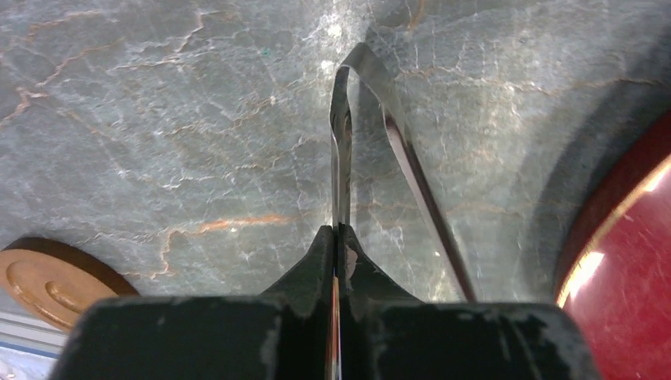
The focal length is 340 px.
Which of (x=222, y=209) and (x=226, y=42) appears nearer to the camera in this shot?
(x=226, y=42)

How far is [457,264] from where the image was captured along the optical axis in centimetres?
17.1

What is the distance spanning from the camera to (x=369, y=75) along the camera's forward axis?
0.400 feet

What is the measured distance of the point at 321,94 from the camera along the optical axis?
5.25 inches

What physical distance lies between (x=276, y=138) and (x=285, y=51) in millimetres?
37

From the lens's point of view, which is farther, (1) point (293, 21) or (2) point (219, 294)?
(2) point (219, 294)

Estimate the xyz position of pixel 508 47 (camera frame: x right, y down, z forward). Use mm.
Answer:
(55, -47, 112)

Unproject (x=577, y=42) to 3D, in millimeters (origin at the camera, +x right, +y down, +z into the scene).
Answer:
(75, -47, 107)

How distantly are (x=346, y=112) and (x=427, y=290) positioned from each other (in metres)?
0.11

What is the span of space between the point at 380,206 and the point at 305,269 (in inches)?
2.84

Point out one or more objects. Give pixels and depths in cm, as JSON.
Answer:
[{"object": "brown saucer", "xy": [47, 277], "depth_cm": 24.1}]

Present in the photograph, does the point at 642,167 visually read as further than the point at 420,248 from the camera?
No

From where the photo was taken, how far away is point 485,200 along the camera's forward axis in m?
0.15

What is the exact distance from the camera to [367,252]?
17.9 cm

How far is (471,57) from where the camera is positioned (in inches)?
4.56

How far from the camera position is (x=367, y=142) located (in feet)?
0.47

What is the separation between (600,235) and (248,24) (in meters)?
0.14

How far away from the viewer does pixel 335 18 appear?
11.7 cm
